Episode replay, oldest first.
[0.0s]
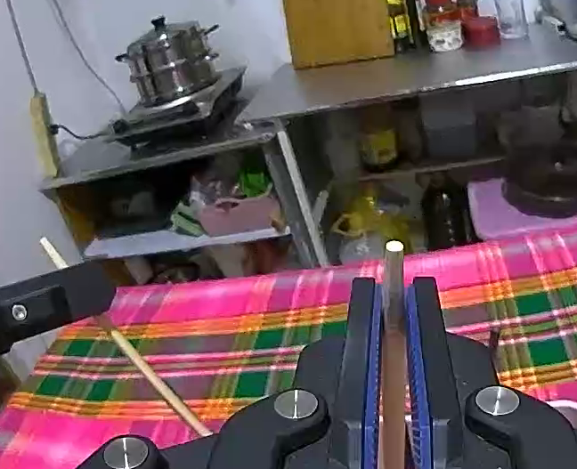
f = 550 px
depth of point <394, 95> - 1.18 metres
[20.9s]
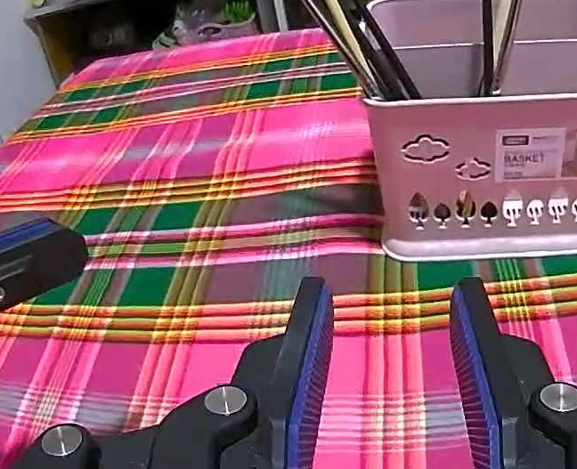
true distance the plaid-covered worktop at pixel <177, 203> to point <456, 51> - 0.25 metres
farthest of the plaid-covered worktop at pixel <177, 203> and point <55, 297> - The plaid-covered worktop at pixel <177, 203>
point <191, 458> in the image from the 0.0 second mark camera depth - 0.08 metres
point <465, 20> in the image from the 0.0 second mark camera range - 1.39 metres
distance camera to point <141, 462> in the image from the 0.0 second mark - 0.07 metres
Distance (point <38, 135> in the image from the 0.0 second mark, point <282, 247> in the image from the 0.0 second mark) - 0.78 metres
